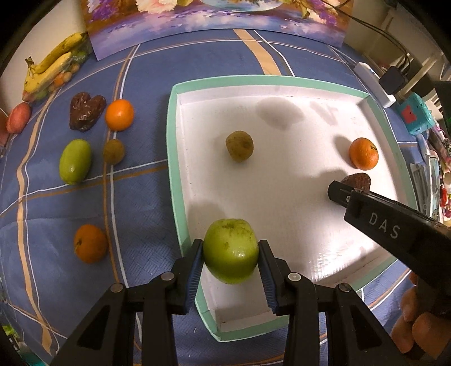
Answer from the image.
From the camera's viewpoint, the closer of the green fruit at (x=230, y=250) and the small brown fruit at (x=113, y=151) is the green fruit.
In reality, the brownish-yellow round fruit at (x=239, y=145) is 2.3 cm wide.
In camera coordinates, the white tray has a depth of 15.9 cm.
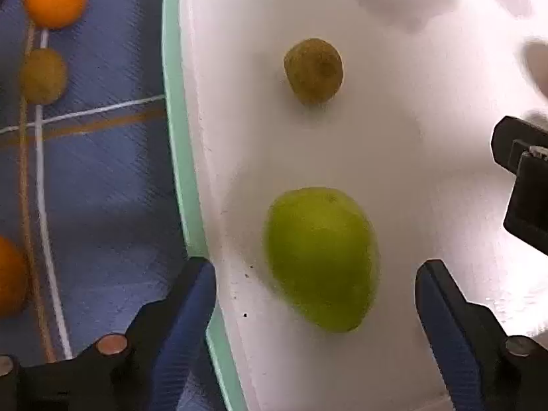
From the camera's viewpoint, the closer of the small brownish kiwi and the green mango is the green mango.
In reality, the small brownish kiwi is 2.3 cm wide.
